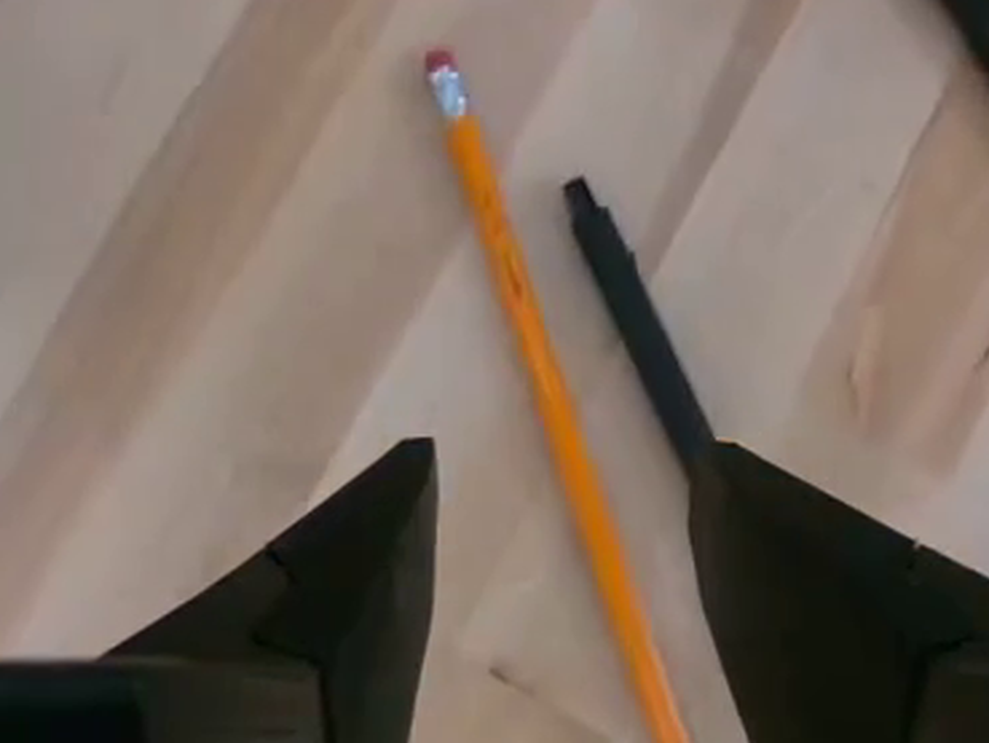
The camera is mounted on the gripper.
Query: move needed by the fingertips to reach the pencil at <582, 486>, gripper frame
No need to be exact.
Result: 1 cm right, then 5 cm down, then 8 cm forward.
